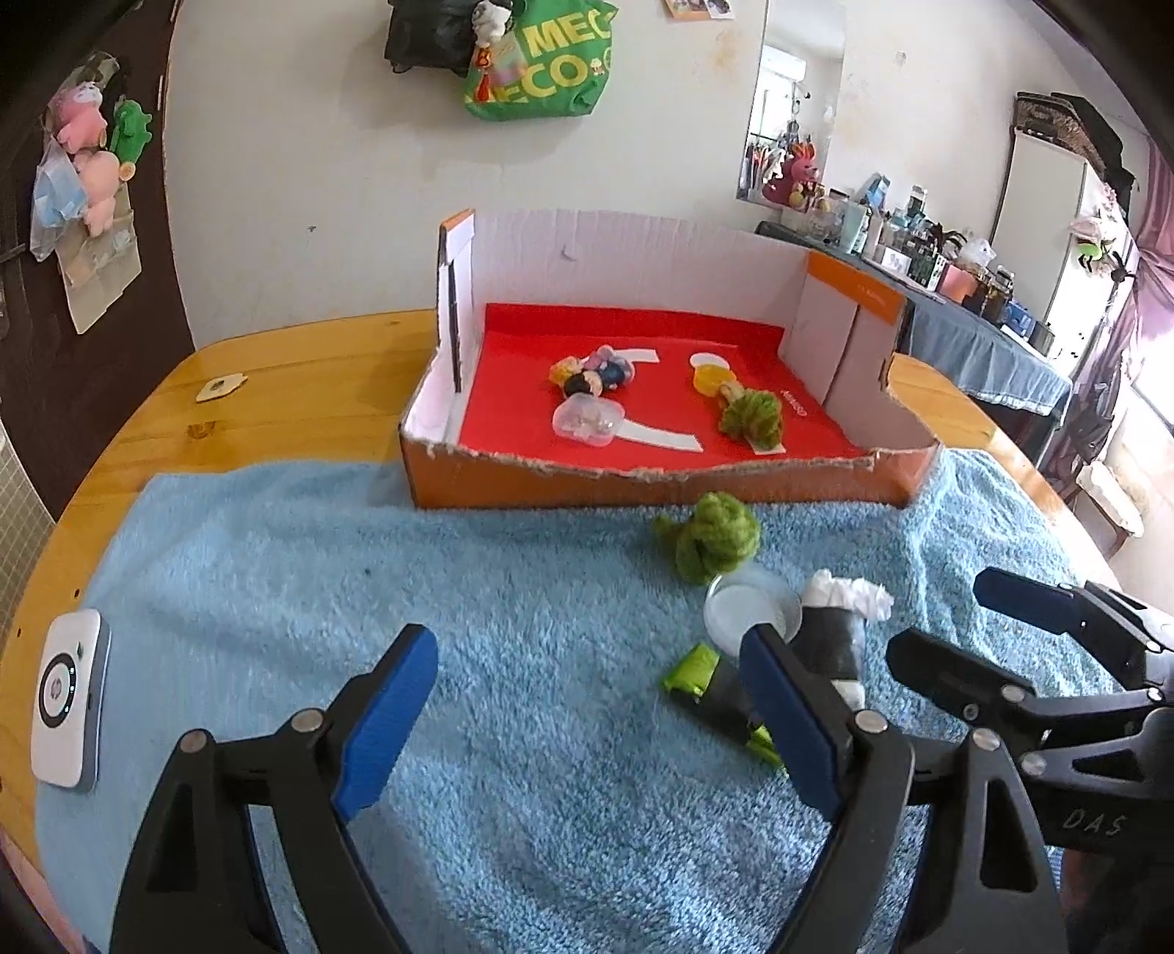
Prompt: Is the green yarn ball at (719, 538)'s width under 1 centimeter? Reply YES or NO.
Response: NO.

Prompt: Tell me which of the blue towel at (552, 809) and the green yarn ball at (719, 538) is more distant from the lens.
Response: The green yarn ball.

